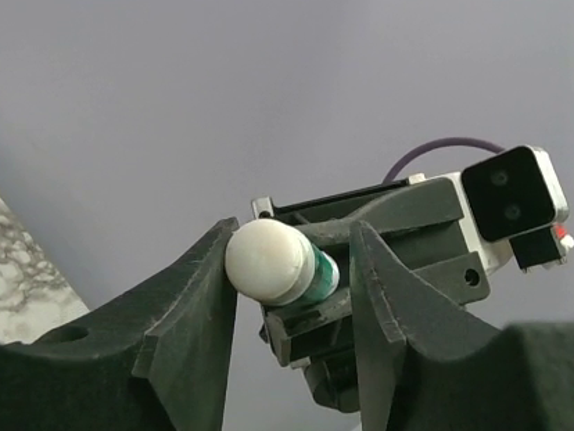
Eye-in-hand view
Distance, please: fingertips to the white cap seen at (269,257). 3.1 cm
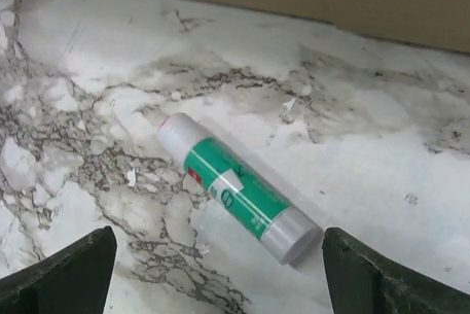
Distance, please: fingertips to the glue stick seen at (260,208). 2.1 cm
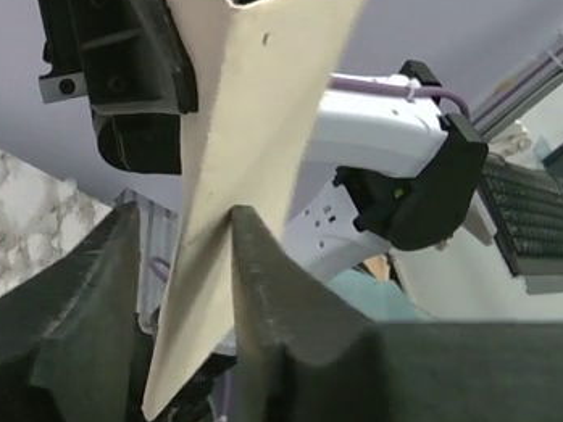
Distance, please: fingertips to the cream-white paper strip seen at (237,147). 2.1 cm
